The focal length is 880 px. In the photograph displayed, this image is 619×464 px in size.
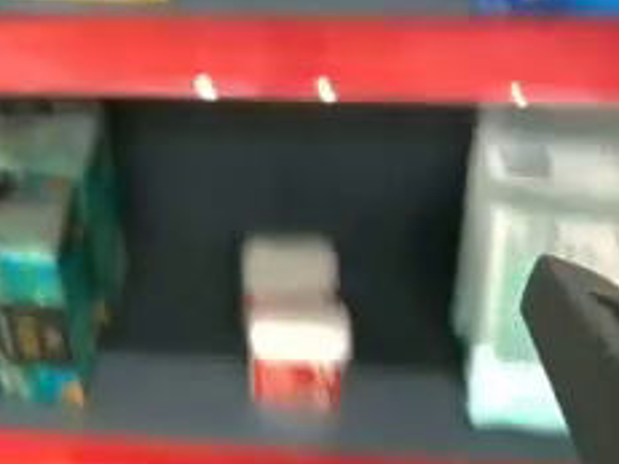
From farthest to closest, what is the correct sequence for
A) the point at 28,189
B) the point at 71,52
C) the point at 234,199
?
the point at 234,199 → the point at 28,189 → the point at 71,52

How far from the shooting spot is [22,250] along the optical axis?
25.41 inches

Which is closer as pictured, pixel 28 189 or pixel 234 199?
pixel 28 189

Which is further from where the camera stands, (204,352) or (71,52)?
(204,352)

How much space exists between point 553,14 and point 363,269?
45.0 cm

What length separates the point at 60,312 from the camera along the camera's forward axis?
68.4cm

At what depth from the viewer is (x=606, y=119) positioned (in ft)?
2.832

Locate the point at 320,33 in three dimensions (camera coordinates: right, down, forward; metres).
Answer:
(0.003, -0.099, 0.471)

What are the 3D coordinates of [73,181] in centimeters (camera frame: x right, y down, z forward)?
(-18.8, -4.1, 69.8)

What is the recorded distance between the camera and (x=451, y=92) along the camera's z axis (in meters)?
0.484

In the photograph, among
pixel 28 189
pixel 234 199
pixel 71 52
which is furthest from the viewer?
pixel 234 199

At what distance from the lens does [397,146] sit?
869 mm

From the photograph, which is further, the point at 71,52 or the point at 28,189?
the point at 28,189

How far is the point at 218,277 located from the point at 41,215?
0.246 metres

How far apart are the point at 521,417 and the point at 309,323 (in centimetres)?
18.7

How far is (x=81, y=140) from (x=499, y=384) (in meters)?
0.397

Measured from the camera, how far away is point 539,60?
1.578 feet

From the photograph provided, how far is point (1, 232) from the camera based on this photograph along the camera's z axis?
654mm

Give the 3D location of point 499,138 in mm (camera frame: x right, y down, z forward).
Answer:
(163, -80, 851)

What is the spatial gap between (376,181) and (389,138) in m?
0.044

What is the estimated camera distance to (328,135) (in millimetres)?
859

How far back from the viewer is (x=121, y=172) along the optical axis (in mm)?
866

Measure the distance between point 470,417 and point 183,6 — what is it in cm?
46.3
